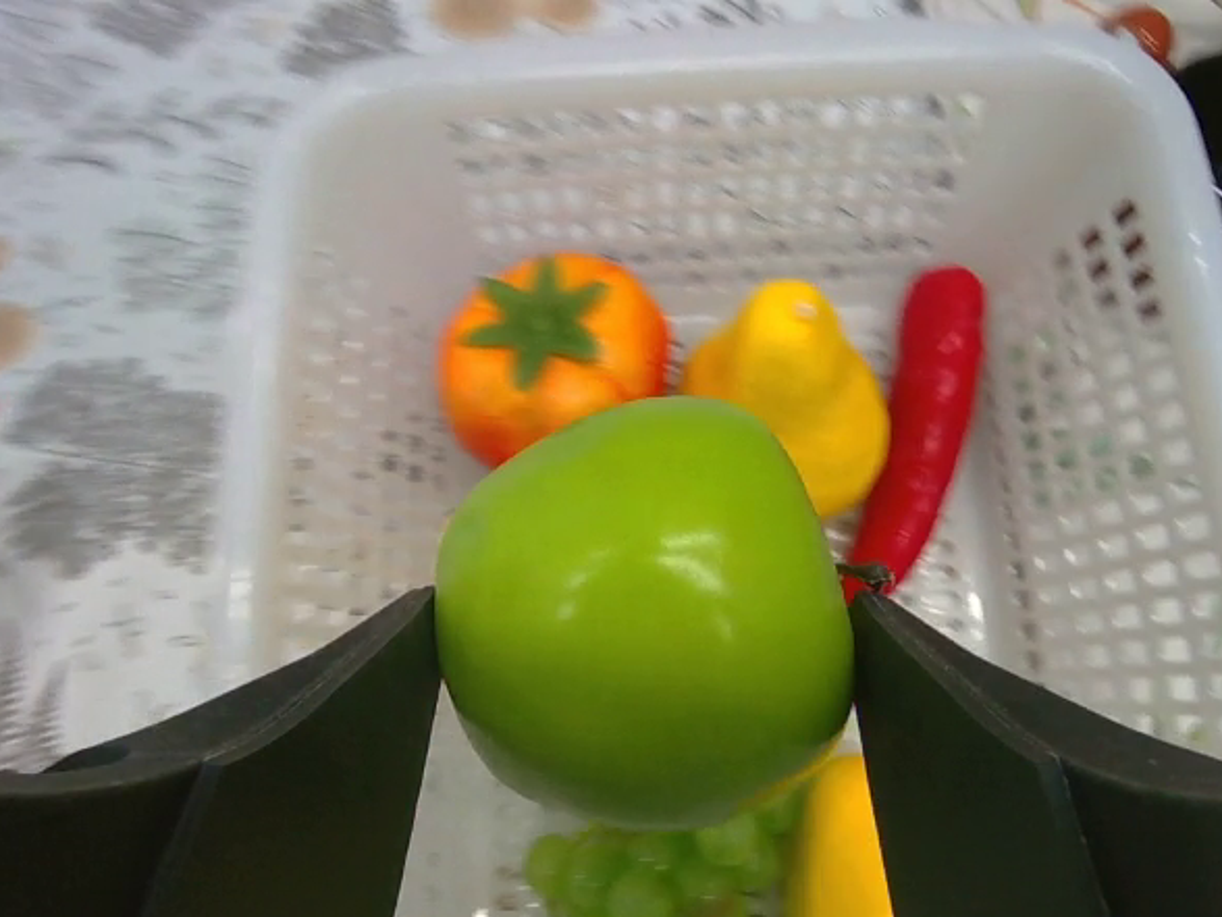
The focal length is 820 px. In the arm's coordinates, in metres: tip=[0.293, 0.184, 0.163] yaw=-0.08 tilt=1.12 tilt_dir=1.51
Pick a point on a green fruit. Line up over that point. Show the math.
Green fruit: pixel (647, 639)
Spot straight below the gripper: (647, 613)
Error right in the picture: about 0.002 m
Error up in the picture: about -0.008 m
Picture right, in the arm's axes = (cos(yaw), sin(yaw)) = (cos(-0.08), sin(-0.08)) = (0.997, -0.080)
Picture up, in the arm's axes = (-sin(yaw), cos(yaw)) = (0.080, 0.997)
Move = error right * picture right + error up * picture up = 0.002 * (0.997, -0.080) + (-0.008) * (0.080, 0.997) = (0.001, -0.008) m
Goal = tip + move = (0.293, 0.184) + (0.001, -0.008) = (0.294, 0.176) m
Distance to move = sqrt(0.001^2 + (-0.008)^2) = 0.008 m
Lined up to begin with (within 0.02 m)? 0.008 < 0.02, so yes
